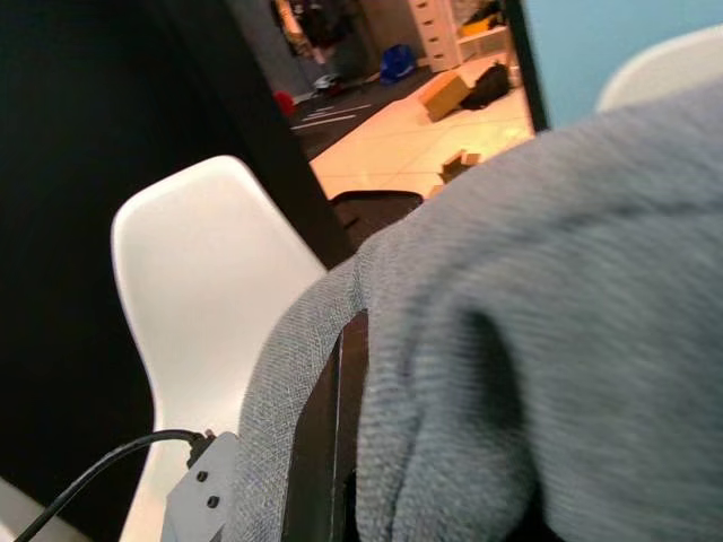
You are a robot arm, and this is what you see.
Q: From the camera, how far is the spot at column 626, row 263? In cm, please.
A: 5.6 cm
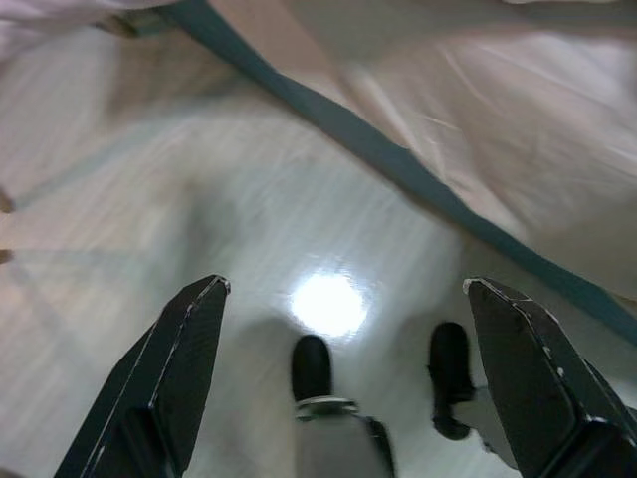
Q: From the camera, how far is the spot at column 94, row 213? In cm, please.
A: 66.0 cm
